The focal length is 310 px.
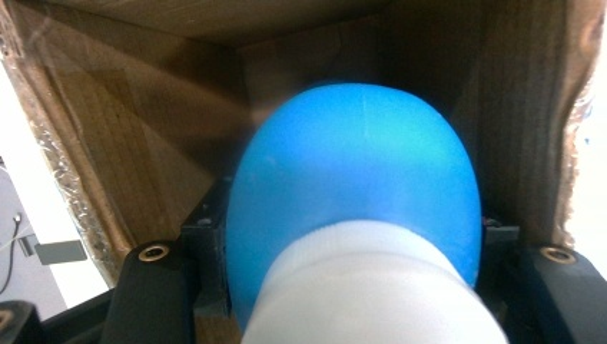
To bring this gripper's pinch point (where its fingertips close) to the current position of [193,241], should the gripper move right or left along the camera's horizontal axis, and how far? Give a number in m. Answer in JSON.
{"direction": "left", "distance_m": 0.036}

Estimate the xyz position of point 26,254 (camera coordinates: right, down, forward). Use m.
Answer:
(-0.284, 0.084, 0.316)

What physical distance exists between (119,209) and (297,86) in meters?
0.16

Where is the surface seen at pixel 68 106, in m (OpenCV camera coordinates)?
(-0.050, -0.014, 0.065)

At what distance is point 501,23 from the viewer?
69mm

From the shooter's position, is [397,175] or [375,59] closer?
[397,175]

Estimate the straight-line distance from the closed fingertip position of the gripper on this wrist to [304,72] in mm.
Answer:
120

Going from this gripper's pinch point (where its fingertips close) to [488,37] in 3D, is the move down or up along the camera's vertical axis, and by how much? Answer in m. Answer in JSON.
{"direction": "up", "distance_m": 0.040}

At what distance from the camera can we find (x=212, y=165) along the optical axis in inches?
5.47

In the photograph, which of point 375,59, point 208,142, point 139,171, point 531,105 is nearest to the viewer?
point 531,105

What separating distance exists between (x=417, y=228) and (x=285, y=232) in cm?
2.9

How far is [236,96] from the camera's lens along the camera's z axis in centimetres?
19.1

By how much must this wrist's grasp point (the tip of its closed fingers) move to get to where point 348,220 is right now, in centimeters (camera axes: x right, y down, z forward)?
(-0.1, 0.3, -4.6)

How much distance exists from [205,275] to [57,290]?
1.140 feet

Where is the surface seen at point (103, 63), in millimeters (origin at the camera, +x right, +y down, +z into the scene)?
(-50, -28, 78)

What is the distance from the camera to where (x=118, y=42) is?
0.09 m

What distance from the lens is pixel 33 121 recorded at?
60mm

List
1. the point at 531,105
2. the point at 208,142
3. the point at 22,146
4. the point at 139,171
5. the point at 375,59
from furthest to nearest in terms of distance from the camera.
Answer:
1. the point at 22,146
2. the point at 375,59
3. the point at 208,142
4. the point at 139,171
5. the point at 531,105

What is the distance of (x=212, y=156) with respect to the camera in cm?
14.0

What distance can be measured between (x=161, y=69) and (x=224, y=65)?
74 millimetres

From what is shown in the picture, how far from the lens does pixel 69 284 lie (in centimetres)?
30.2

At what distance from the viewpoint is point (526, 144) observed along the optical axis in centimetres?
6.9

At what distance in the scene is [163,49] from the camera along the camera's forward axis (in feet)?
0.36

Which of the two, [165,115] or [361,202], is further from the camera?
[165,115]

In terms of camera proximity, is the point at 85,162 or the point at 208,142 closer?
the point at 85,162

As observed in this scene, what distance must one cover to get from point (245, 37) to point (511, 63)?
0.14m

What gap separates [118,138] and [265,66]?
0.473 ft
